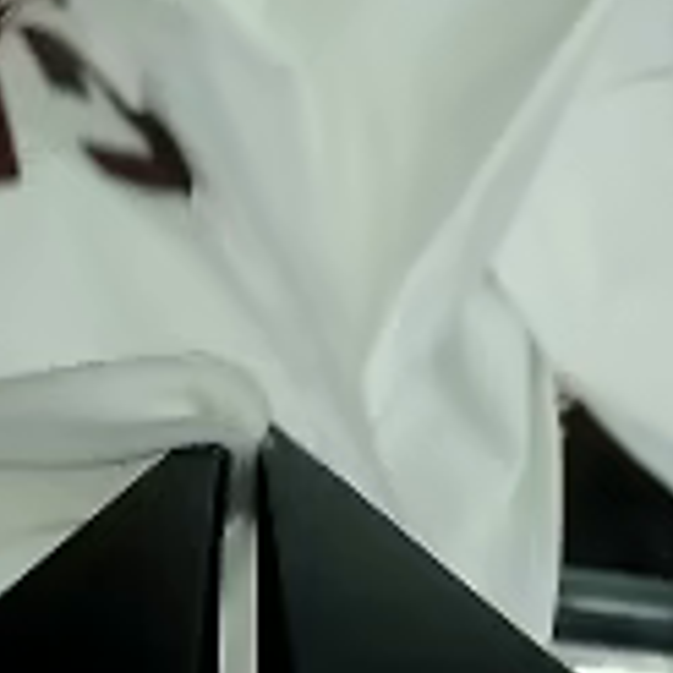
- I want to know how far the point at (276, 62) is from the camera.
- 0.355 metres
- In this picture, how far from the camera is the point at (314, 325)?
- 0.369 metres
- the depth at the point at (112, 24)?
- 0.353 metres
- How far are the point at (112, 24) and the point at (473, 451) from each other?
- 0.171 metres
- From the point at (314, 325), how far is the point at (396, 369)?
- 0.029 metres
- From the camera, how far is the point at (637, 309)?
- 0.395 metres
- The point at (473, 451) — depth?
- 0.399 metres
